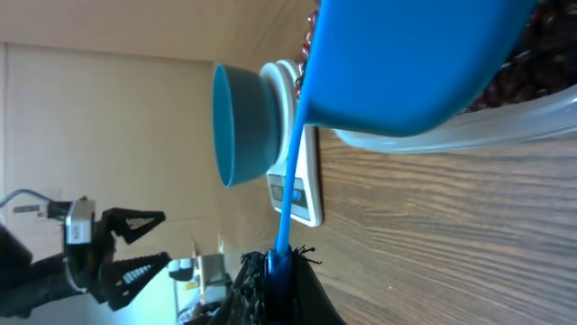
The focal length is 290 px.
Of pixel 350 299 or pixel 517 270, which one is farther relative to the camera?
pixel 350 299

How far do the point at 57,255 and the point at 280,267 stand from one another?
1.468 feet

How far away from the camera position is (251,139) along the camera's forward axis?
13.30 inches

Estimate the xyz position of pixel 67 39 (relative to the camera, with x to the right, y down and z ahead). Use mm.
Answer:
(-664, -370, 878)

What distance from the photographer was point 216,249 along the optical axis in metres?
1.185

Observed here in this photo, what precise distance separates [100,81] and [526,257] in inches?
46.85

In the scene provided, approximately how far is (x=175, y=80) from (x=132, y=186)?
42.1 cm

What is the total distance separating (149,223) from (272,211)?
0.694 ft

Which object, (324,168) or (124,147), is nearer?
(324,168)

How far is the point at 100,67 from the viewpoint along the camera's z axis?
100.3 cm

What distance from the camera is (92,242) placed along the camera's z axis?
380 millimetres

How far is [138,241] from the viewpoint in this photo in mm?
1038

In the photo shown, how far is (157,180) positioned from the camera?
3.508ft

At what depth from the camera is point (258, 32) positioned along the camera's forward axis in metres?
0.575

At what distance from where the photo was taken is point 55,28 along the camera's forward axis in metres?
0.810

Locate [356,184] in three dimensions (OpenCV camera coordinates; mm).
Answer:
(71, 23, 294)

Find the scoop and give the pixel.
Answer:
(407, 62)

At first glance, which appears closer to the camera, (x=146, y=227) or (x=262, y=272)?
(x=262, y=272)
